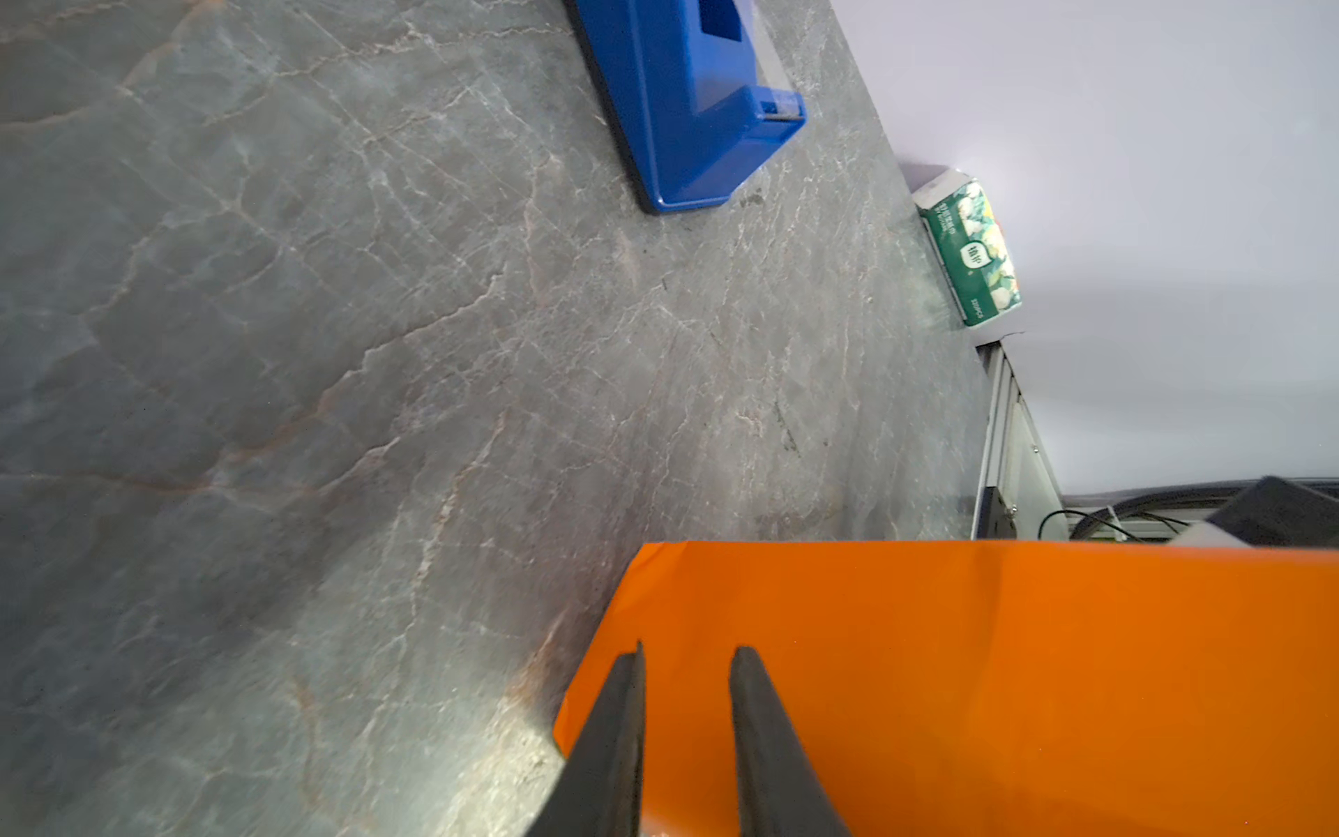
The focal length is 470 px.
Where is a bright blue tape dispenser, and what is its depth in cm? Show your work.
Pixel: (688, 108)
Edges: (613, 114), (756, 59)
Span in the image = sqrt((756 - 613)^2 + (114 - 59)^2) = 153 px
Physical span: about 6.5 cm
Distance = focal length * physical span / span in the image = 470 * 6.5 / 153 = 20.0 cm
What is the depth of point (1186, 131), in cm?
42.7
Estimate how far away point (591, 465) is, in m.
0.187
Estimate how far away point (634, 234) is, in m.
0.221
